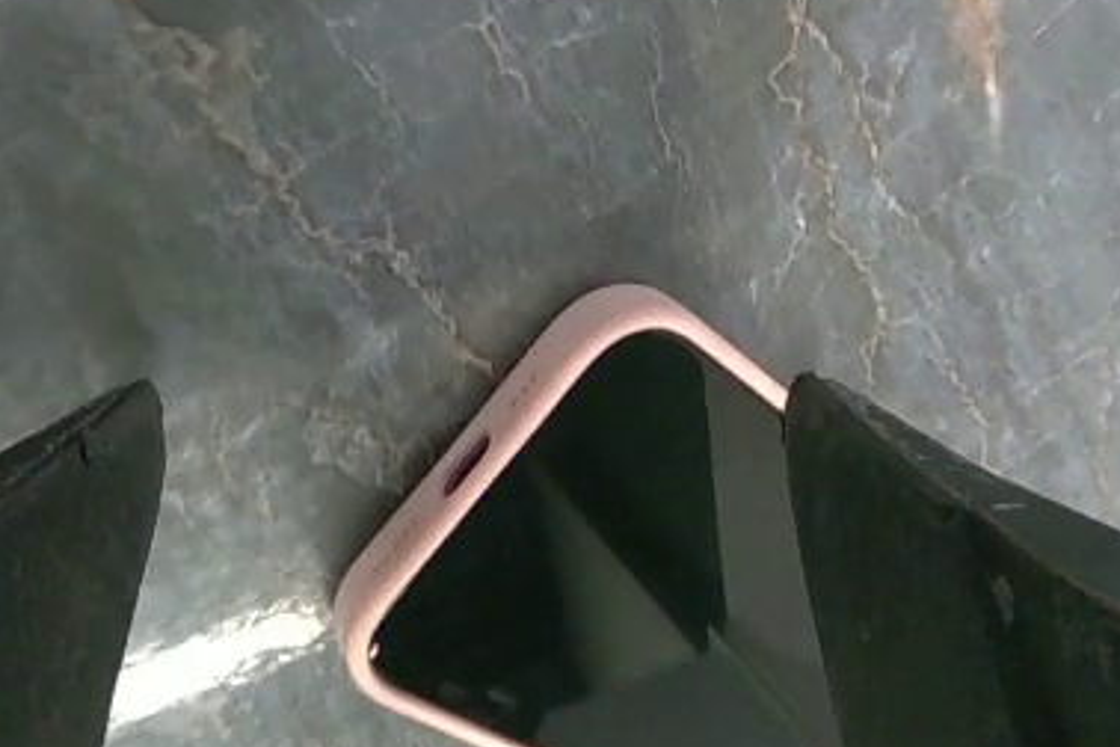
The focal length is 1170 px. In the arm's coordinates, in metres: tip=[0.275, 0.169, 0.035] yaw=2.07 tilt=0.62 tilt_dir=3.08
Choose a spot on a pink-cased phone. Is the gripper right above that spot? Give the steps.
Pink-cased phone: pixel (623, 309)
Where the gripper would land: (418, 344)
Offset right in the image: about 0.028 m
Offset up in the image: about 0.005 m
Image right, in the arm's axes = (cos(yaw), sin(yaw)) = (cos(2.07), sin(2.07)) = (-0.479, 0.878)
Image up, in the arm's axes = (-sin(yaw), cos(yaw)) = (-0.878, -0.479)
Move = offset right * image right + offset up * image up = 0.028 * (-0.479, 0.878) + 0.005 * (-0.878, -0.479) = (-0.018, 0.022) m
Target = tip + move = (0.275, 0.169) + (-0.018, 0.022) = (0.257, 0.191) m
Length of the move = sqrt((-0.018)^2 + 0.022^2) = 0.028 m
Lined up (within 0.02 m)? 0.028 >= 0.02, so no
